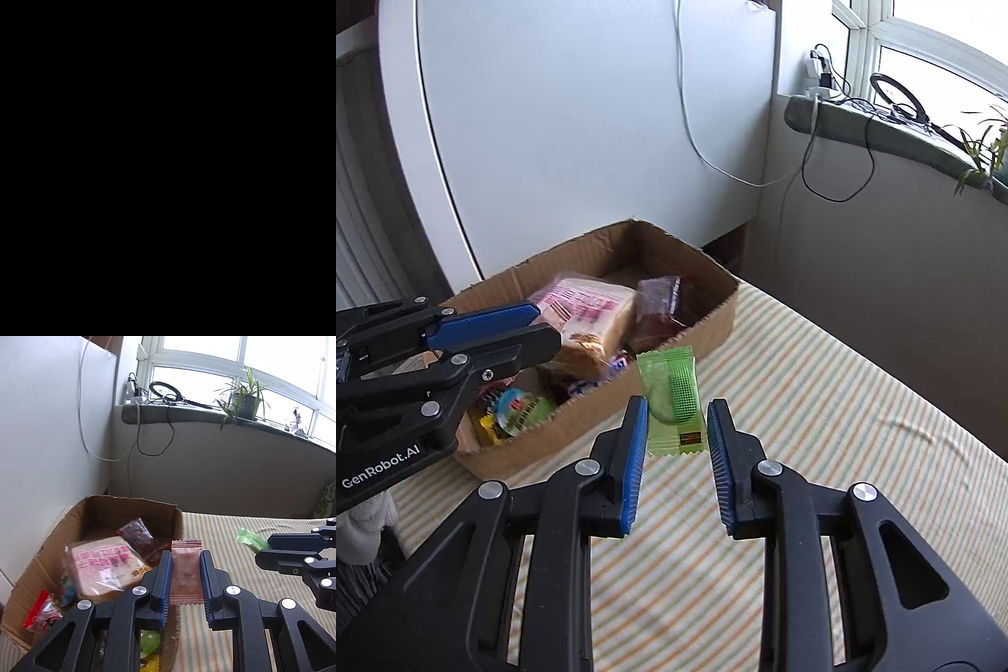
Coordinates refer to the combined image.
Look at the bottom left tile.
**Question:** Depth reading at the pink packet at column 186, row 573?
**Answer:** 11.4 cm.

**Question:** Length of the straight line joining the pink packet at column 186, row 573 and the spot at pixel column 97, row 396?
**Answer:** I'd say 55.6 cm.

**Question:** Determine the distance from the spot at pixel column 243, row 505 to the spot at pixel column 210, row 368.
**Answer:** It comes to 107.4 cm.

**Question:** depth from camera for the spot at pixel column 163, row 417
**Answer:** It's 63.2 cm away.

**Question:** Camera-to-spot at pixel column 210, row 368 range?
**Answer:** I'd say 108.1 cm.

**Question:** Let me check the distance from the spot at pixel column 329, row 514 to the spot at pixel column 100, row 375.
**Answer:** Approximately 121.8 cm.

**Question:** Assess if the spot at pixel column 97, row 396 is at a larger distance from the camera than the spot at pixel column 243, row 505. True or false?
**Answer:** False.

